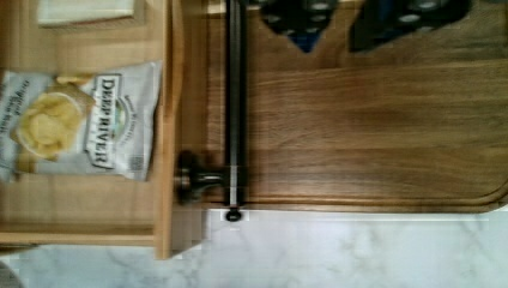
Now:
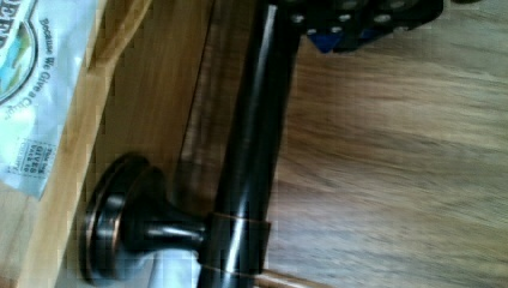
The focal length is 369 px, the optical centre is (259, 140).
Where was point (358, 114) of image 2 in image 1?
hidden
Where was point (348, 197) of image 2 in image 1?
hidden
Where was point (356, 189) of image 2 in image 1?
hidden
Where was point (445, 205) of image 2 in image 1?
[283, 144]
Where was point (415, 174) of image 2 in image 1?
[267, 131]
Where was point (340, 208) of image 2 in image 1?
hidden
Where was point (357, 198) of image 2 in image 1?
hidden
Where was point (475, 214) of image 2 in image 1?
[297, 144]
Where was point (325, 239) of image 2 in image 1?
hidden
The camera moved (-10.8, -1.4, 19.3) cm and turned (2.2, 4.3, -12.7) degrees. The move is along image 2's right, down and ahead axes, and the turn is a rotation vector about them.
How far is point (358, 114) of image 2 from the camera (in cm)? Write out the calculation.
In image 1: hidden, so can't triangulate
Depth ~ 21.5 cm
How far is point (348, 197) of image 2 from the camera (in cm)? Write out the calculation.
In image 1: hidden, so can't triangulate
Depth ~ 20.7 cm
